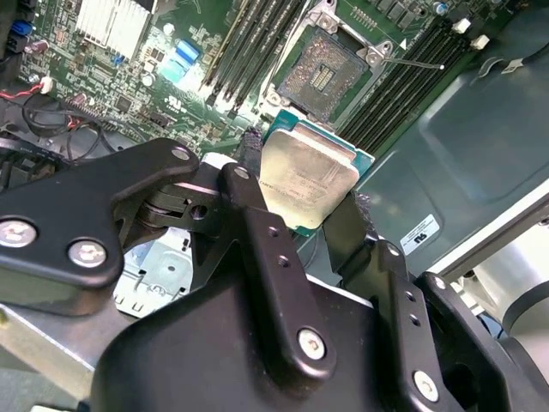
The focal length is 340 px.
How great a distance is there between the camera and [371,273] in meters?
0.112

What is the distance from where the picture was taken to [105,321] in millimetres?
64

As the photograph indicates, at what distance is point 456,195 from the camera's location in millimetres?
219

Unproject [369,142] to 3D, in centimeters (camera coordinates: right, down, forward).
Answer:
(8.7, -5.6, 30.8)

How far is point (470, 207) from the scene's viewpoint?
8.00 inches

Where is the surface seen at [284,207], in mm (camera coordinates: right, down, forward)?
(5, 1, 155)

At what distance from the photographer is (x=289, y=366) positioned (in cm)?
5.8

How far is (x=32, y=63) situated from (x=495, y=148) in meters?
0.356

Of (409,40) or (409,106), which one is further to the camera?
(409,106)

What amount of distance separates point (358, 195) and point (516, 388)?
91 mm

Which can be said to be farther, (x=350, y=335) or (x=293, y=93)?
(x=293, y=93)

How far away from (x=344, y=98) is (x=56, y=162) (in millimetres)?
242

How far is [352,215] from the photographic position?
0.468 feet

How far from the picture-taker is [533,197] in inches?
6.50

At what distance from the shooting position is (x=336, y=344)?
0.075 metres

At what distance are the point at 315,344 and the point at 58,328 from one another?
4.6cm

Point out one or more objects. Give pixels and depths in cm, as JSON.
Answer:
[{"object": "motherboard", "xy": [164, 96], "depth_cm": 29.3}]

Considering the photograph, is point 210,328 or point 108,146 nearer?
point 210,328
